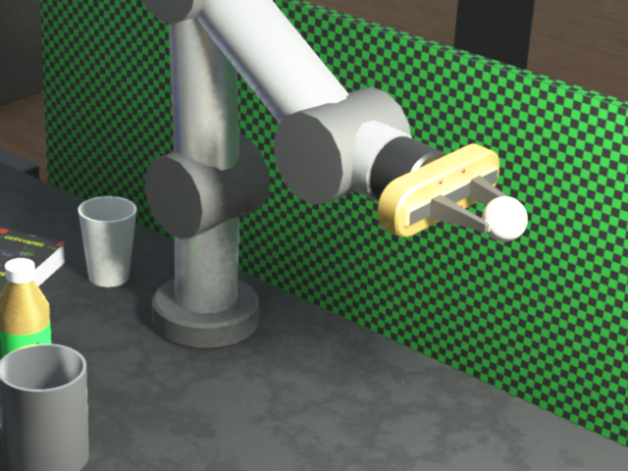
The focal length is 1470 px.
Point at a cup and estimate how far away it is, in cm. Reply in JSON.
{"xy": [108, 238], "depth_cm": 181.5}
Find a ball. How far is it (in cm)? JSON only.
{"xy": [505, 219], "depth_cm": 138.4}
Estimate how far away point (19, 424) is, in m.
1.469
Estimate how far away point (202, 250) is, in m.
1.702
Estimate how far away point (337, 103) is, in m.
1.511
